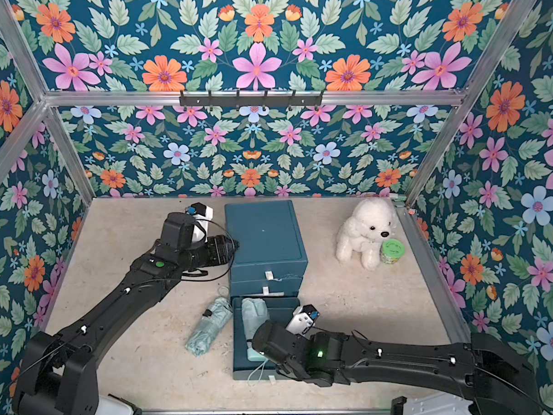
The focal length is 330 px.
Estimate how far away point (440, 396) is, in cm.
56.5
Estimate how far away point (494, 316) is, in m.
0.89
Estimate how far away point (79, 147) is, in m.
1.10
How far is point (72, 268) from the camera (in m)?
1.05
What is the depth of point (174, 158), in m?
1.14
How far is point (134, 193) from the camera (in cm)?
124.8
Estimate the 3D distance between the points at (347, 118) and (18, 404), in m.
1.03
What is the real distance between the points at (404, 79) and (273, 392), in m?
0.90
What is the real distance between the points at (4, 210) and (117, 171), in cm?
40.6
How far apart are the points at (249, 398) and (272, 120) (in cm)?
77.9
